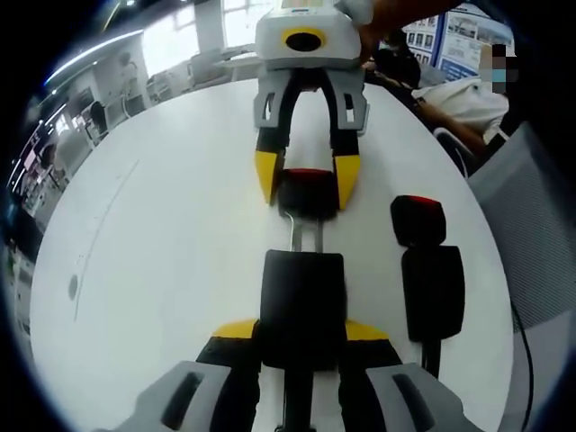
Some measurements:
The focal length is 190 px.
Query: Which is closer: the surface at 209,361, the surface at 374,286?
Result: The surface at 209,361 is closest.
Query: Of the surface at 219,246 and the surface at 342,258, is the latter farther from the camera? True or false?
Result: False
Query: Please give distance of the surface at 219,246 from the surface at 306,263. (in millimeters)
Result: Roughly 85 mm in a straight line.
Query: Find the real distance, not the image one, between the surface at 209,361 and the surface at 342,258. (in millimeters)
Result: It's about 92 mm.
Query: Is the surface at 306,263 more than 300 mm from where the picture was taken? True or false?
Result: False
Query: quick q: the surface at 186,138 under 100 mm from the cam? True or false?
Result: False
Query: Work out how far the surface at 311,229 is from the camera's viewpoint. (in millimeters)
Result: Depth: 164 mm.
